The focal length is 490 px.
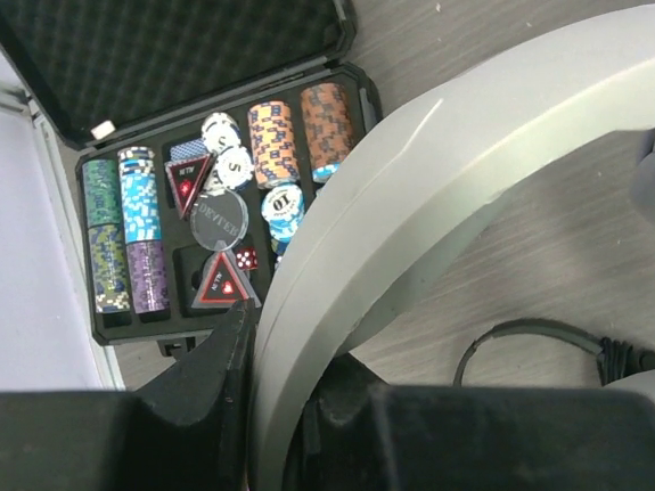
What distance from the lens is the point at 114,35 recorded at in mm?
452

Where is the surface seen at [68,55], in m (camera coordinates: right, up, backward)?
(-0.259, 0.191, -0.471)

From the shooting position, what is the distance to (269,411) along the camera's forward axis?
0.284ft

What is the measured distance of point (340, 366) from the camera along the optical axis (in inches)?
3.61

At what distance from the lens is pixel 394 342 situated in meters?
0.443

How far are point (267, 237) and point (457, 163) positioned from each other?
364mm

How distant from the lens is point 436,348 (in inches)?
16.90

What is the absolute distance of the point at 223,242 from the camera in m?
0.439

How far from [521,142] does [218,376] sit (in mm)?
61

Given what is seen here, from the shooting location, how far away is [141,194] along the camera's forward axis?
469mm

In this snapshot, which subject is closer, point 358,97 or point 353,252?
point 353,252

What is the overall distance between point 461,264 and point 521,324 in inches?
2.70

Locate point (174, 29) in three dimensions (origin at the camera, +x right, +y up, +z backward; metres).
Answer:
(-0.139, 0.197, -0.438)

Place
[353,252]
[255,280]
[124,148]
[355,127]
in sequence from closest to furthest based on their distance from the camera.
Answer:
[353,252] → [355,127] → [255,280] → [124,148]

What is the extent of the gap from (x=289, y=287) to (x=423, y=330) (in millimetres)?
359

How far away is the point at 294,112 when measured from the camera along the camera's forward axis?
1.400ft

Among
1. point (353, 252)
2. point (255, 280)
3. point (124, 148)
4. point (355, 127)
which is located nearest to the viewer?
point (353, 252)

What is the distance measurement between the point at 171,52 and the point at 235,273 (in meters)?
0.216

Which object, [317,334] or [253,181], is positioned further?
[253,181]

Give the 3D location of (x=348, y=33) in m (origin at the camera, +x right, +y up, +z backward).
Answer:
(0.016, 0.172, -0.405)

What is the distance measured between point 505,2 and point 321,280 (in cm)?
41.9

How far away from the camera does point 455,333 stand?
42.5 centimetres

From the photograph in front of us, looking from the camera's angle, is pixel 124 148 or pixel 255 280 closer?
pixel 255 280
